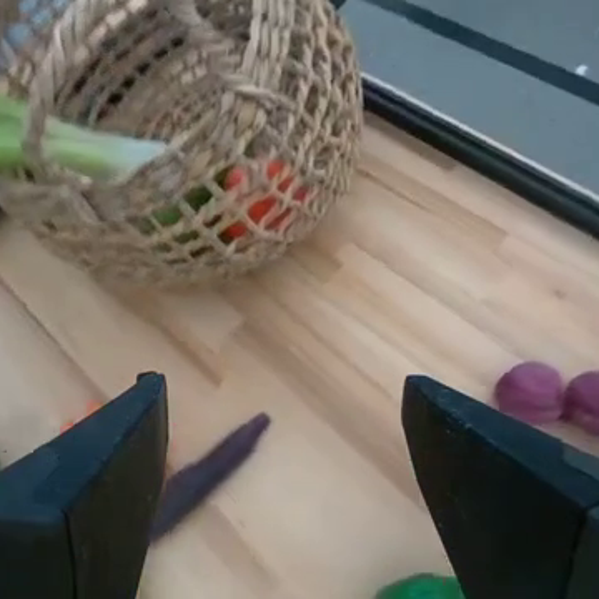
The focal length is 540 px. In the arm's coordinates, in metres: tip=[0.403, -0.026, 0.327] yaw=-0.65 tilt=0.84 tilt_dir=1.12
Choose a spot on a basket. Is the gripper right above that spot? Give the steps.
Basket: pixel (263, 160)
Where the gripper would land: (352, 523)
Error right in the picture ≈ -0.033 m
Error up in the picture ≈ 0.205 m
Picture right, in the arm's axes = (cos(yaw), sin(yaw)) = (cos(-0.65), sin(-0.65)) = (0.796, -0.605)
Picture up, in the arm's axes = (-sin(yaw), cos(yaw)) = (0.605, 0.796)
Move = error right × picture right + error up × picture up = -0.033 × (0.796, -0.605) + 0.205 × (0.605, 0.796) = (0.098, 0.183) m
New position = tip + move = (0.403, -0.026) + (0.098, 0.183) = (0.501, 0.157) m
Length of the move = √(0.098² + 0.183²) = 0.208 m
Lined up (within 0.02 m)? 0.208 ≥ 0.02, so no
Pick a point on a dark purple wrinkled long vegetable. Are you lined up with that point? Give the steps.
Dark purple wrinkled long vegetable: pixel (197, 481)
Where the gripper would land: (352, 523)
Error right in the picture ≈ -0.114 m
Error up in the picture ≈ 0.029 m
Picture right, in the arm's axes = (cos(yaw), sin(yaw)) = (cos(-0.65), sin(-0.65)) = (0.796, -0.605)
Picture up, in the arm's axes = (-sin(yaw), cos(yaw)) = (0.605, 0.796)
Move = error right × picture right + error up × picture up = -0.114 × (0.796, -0.605) + 0.029 × (0.605, 0.796) = (-0.073, 0.092) m
New position = tip + move = (0.403, -0.026) + (-0.073, 0.092) = (0.330, 0.066) m
Length of the move = √((-0.073)² + 0.092²) = 0.117 m
Lined up (within 0.02 m)? 0.117 ≥ 0.02, so no
